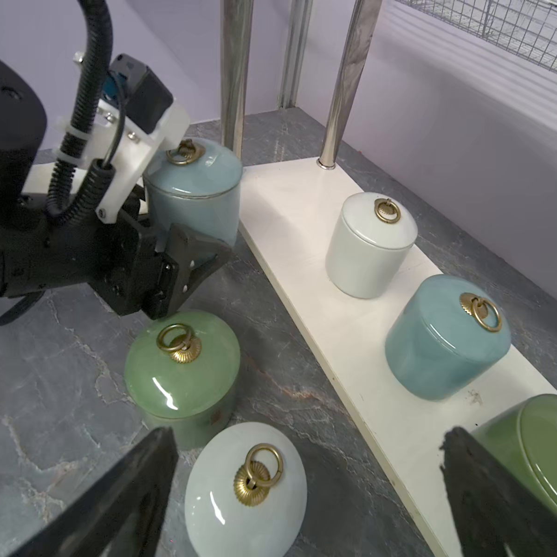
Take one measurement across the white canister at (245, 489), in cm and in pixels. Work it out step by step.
Real span: about 7.4 cm
Edges: (186, 489), (306, 489)
Span in pixels = 306 - 186 = 120 px
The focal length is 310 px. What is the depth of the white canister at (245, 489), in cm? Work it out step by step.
Depth = focal length * real span / span in pixels = 310 * 7.4 / 120 = 19.1 cm
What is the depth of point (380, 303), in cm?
33.5
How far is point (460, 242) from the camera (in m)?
0.56
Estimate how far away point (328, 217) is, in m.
0.41
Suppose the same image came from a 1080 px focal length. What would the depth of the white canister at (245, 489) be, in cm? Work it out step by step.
Depth = focal length * real span / span in pixels = 1080 * 7.4 / 120 = 66.6 cm
